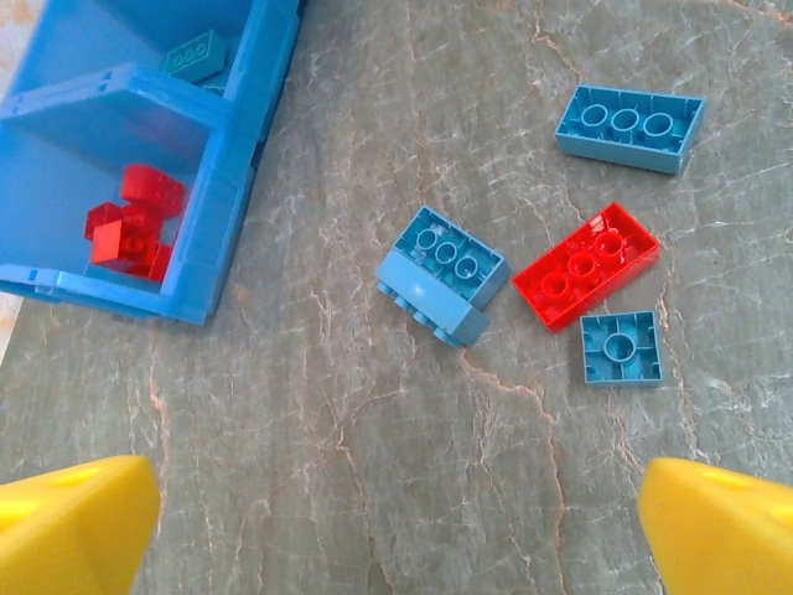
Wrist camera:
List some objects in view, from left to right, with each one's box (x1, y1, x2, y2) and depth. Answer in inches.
1. blue plastic bin: [0, 0, 304, 325]; 13.8 in
2. red toy brick: [84, 202, 123, 240]; 18.1 in
3. red toy brick: [90, 221, 157, 276]; 14.9 in
4. red toy brick: [120, 164, 186, 219]; 16.3 in
5. red toy brick: [123, 203, 164, 237]; 17.2 in
6. red toy brick: [147, 244, 172, 283]; 15.9 in
7. blue toy brick: [162, 30, 227, 83]; 18.1 in
8. blue toy brick: [201, 71, 229, 97]; 18.6 in
9. blue toy brick: [377, 249, 489, 347]; 10.3 in
10. blue toy brick: [394, 207, 510, 310]; 10.8 in
11. red toy brick: [512, 202, 660, 332]; 9.5 in
12. blue toy brick: [555, 84, 705, 175]; 10.1 in
13. blue toy brick: [580, 311, 663, 387]; 9.1 in

